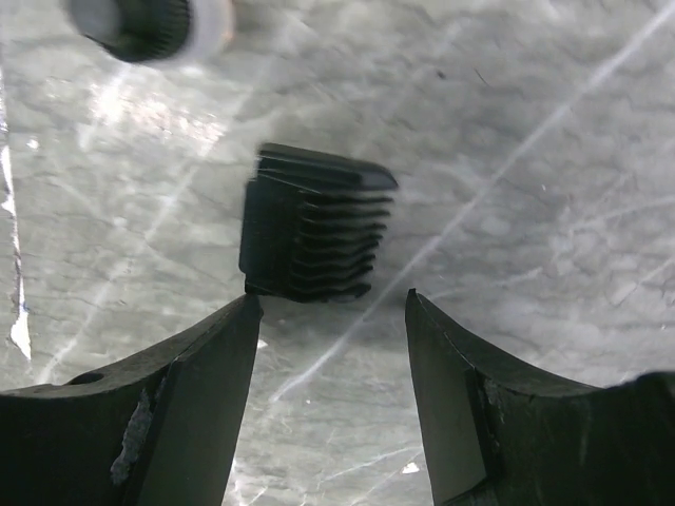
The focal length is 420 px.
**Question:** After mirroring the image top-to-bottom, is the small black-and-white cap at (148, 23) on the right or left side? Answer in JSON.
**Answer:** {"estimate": "left"}

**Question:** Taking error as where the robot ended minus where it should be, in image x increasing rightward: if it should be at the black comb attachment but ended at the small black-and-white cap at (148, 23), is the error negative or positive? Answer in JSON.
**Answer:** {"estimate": "negative"}

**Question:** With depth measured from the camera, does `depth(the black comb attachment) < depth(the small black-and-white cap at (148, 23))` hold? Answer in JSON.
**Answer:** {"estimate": "no"}

